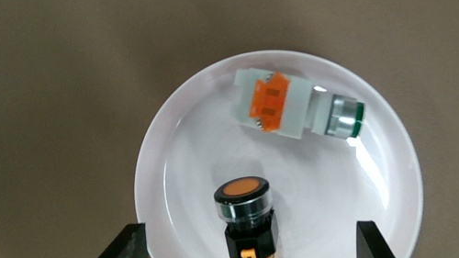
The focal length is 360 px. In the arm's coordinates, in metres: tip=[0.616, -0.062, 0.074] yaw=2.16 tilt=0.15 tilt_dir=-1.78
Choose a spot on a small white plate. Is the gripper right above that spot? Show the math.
Small white plate: at (176, 151)
Where the gripper would land: (264, 198)
Gap right in the picture ≈ -0.064 m
Gap up in the picture ≈ 0.023 m
Picture right, in the arm's axes = (cos(yaw), sin(yaw)) = (cos(2.16), sin(2.16)) = (-0.556, 0.831)
Picture up, in the arm's axes = (-sin(yaw), cos(yaw)) = (-0.831, -0.556)
Move = gap right * picture right + gap up * picture up = -0.064 * (-0.556, 0.831) + 0.023 * (-0.831, -0.556) = (0.016, -0.066) m
Goal = tip + move = (0.616, -0.062) + (0.016, -0.066) = (0.632, -0.128) m
Distance to move = sqrt(0.016^2 + (-0.066)^2) = 0.068 m
Lined up (within 0.02 m)? 0.068 >= 0.02, so no
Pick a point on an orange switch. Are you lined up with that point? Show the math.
Orange switch: at (248, 231)
Where the gripper would land: (264, 198)
Gap right in the picture ≈ -0.010 m
Gap up in the picture ≈ -0.020 m
Picture right, in the arm's axes = (cos(yaw), sin(yaw)) = (cos(2.16), sin(2.16)) = (-0.556, 0.831)
Picture up, in the arm's axes = (-sin(yaw), cos(yaw)) = (-0.831, -0.556)
Move = gap right * picture right + gap up * picture up = -0.010 * (-0.556, 0.831) + (-0.020) * (-0.831, -0.556) = (0.022, 0.003) m
Goal = tip + move = (0.616, -0.062) + (0.022, 0.003) = (0.638, -0.059) m
Distance to move = sqrt(0.022^2 + 0.003^2) = 0.022 m
Lined up (within 0.02 m)? 0.022 >= 0.02, so no
